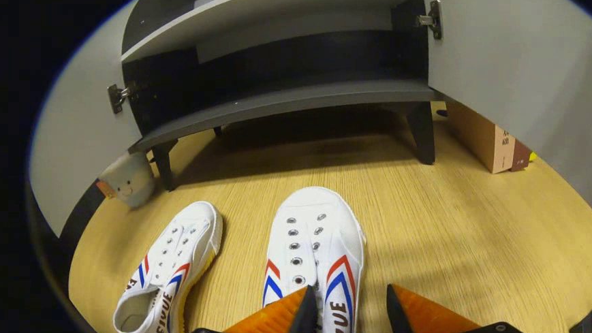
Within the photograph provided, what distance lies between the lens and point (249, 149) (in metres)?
0.416

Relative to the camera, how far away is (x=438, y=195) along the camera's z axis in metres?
0.208

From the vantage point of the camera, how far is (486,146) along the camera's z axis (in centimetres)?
21.1

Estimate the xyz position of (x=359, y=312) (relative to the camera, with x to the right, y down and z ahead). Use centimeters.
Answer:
(4.2, 12.7, 12.8)

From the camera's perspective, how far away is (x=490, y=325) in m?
0.037

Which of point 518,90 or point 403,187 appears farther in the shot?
point 403,187

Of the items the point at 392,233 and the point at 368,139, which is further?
the point at 368,139

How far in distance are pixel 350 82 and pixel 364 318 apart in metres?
0.311

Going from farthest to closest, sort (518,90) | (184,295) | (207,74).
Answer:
1. (207,74)
2. (184,295)
3. (518,90)

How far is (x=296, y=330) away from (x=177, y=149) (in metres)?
0.605

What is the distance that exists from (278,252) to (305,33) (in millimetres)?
497

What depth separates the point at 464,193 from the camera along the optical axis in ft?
0.652

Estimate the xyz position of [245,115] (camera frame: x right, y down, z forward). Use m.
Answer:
(-0.061, -0.067, 0.244)

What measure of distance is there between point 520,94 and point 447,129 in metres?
0.296

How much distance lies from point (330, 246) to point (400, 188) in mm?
136

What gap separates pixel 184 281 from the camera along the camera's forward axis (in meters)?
0.151

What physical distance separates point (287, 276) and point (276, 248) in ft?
0.094

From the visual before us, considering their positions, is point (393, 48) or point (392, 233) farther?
point (393, 48)

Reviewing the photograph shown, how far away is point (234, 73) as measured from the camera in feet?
1.598

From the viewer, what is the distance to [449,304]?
105 millimetres

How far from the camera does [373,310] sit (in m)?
0.125

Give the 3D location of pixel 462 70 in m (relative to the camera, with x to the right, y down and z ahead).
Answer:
(0.139, -0.107, 0.136)

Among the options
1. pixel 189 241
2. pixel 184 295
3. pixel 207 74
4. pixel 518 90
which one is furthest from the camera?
pixel 207 74
